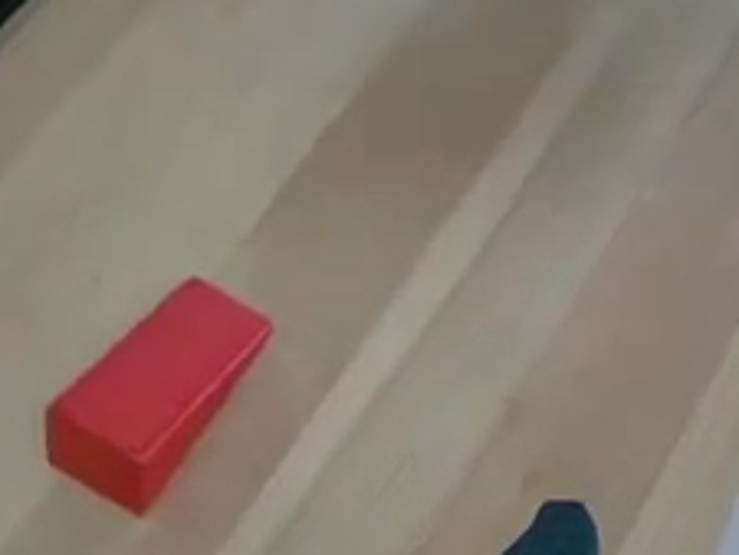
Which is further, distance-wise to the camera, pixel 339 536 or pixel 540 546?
pixel 339 536

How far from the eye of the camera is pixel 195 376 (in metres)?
0.30

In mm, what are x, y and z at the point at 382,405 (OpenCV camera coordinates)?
(5, 37, 310)

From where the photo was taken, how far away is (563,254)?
13.01 inches

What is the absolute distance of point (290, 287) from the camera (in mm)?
326

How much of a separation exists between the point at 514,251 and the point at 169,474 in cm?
12.0

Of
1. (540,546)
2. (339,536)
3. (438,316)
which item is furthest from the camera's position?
(438,316)

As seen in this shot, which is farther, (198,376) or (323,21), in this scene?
(323,21)

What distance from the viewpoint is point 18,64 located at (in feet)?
1.17

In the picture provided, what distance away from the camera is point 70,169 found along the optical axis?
34.1 cm

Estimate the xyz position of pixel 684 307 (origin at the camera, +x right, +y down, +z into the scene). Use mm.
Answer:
(99, 9, 323)

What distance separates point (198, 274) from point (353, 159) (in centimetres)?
6.0

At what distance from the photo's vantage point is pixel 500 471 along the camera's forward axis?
11.88 inches

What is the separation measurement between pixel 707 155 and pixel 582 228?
0.173ft

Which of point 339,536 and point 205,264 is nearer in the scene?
point 339,536

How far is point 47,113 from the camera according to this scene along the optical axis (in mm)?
349

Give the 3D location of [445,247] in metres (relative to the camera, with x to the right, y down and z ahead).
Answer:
(0.024, -0.009, 0.331)

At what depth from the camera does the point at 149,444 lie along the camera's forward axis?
28.4 centimetres

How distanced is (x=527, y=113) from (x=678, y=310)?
0.271 ft

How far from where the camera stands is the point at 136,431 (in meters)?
0.29

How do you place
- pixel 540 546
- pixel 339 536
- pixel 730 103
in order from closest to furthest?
pixel 540 546
pixel 339 536
pixel 730 103

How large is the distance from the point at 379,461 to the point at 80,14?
172mm
